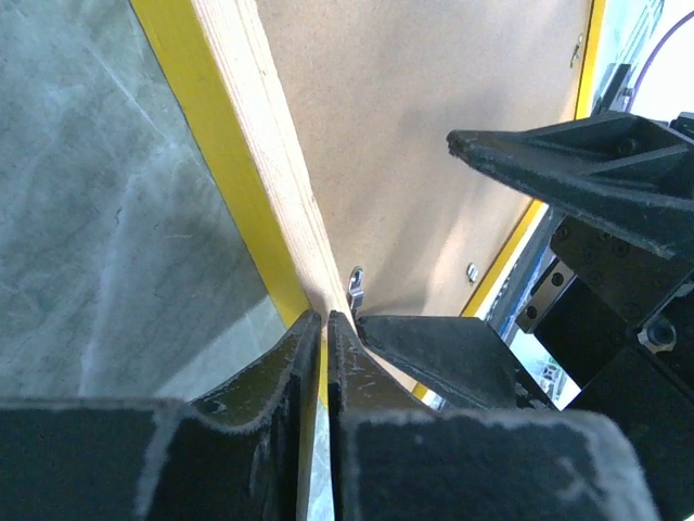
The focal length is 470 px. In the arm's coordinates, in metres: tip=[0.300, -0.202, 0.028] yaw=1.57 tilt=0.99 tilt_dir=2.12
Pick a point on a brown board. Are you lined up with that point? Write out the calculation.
Brown board: at (402, 70)
Spot straight below the gripper: (276, 298)
Gap right in the picture ≈ 0.059 m
Gap up in the picture ≈ 0.071 m
Picture right, in the arm's axes = (cos(yaw), sin(yaw)) = (cos(1.57), sin(1.57)) = (0.001, 1.000)
Picture up, in the arm's axes = (-sin(yaw), cos(yaw)) = (-1.000, 0.001)
Move = gap right × picture right + gap up × picture up = 0.059 × (0.001, 1.000) + 0.071 × (-1.000, 0.001) = (-0.071, 0.059) m
Goal = tip + move = (0.300, -0.202) + (-0.071, 0.059) = (0.229, -0.143) m
Distance to move = √((-0.071)² + 0.059²) = 0.092 m
Lined up (within 0.02 m)? 0.092 ≥ 0.02, so no
